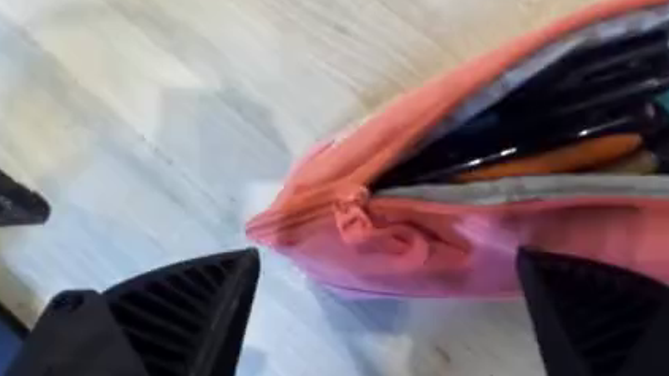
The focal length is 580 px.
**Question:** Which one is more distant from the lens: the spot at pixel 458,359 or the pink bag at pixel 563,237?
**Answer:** The spot at pixel 458,359 lies farther out.

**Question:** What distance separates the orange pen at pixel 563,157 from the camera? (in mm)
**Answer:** 218 millimetres or so.

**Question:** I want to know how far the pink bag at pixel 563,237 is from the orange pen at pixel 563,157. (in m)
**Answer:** Somewhere around 0.033 metres.

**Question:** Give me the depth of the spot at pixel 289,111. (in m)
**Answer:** Close to 0.304 metres.

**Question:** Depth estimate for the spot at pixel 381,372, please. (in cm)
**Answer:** About 30.3 centimetres.

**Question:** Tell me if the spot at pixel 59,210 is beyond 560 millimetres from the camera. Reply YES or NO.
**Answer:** NO

